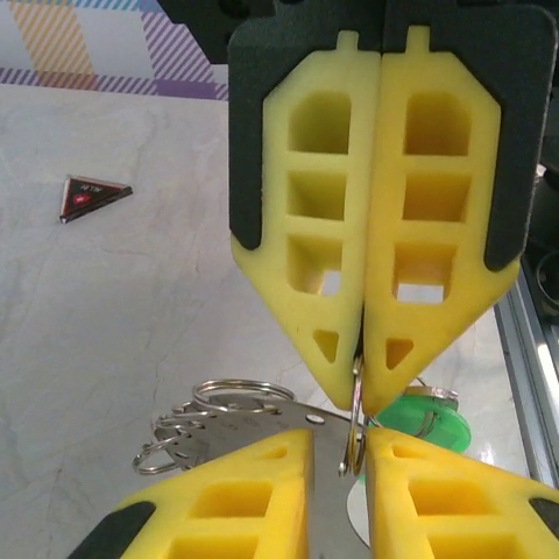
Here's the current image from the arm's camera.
<question>Looking at the gripper, is the dark red-edged triangle off to its left or its right? Format: JSON</question>
<answer>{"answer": "left"}</answer>
<question>What is the remaining forward travel for the fingers to reach the dark red-edged triangle? Measure in cm. Format: JSON</question>
<answer>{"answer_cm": 35.5}</answer>
